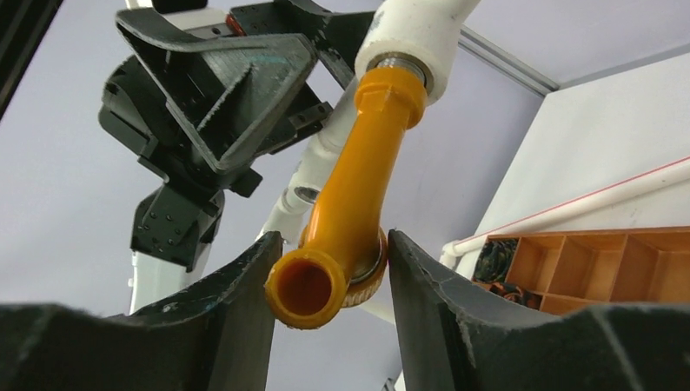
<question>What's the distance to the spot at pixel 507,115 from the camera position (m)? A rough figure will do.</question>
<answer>Roughly 0.80 meters.</answer>
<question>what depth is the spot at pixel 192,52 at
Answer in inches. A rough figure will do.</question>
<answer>7 inches.</answer>
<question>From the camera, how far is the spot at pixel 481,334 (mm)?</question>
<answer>Maybe 47 millimeters.</answer>
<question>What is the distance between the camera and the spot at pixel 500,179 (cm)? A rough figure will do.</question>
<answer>Estimated at 82 centimeters.</answer>
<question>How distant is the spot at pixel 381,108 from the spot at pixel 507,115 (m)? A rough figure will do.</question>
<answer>Around 0.77 meters.</answer>
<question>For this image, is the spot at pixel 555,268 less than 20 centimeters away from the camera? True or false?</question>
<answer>false</answer>
